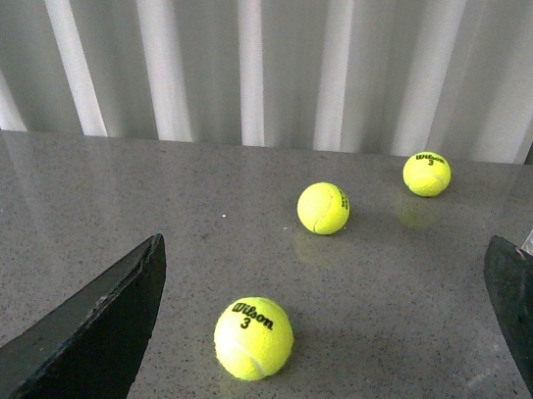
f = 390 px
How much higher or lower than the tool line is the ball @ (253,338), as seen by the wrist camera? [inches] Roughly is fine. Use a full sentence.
In gripper coordinates, the vertical delta from the gripper's pointing axis to the ball @ (253,338) is 8 inches down.
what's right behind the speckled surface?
a pale ribbed or pleated backdrop
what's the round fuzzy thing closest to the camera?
a Wilson tennis ball
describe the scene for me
Three yellow-green tennis balls sit spread out on a dark grey speckled surface. A pale ribbed or pleated backdrop runs along the back. Dark gripper fingers poke in at the left and right edges.
